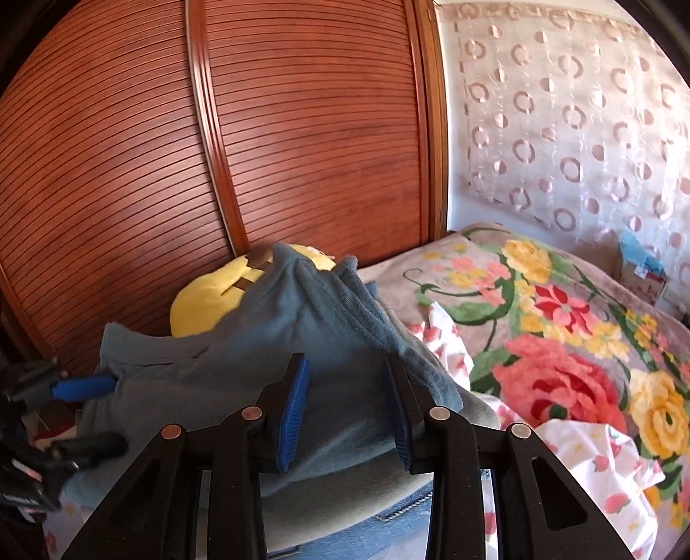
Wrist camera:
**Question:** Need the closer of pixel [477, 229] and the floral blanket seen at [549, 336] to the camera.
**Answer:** the floral blanket seen at [549, 336]

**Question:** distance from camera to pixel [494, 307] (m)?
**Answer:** 0.620 metres

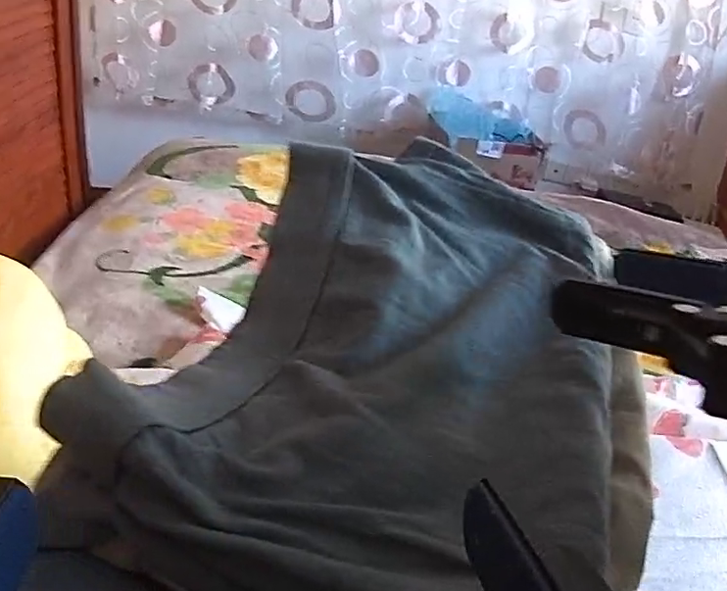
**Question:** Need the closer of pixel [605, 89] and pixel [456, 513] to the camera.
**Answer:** pixel [456, 513]

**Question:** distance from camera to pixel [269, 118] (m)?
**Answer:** 1.881 metres

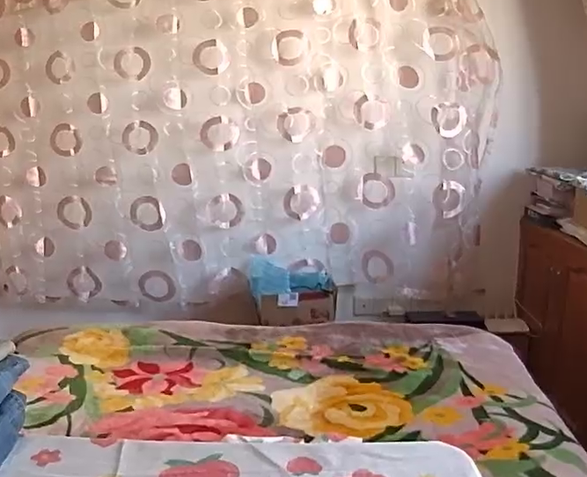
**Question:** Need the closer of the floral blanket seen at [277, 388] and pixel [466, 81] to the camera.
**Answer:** the floral blanket seen at [277, 388]

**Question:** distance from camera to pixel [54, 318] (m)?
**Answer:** 2.291 metres

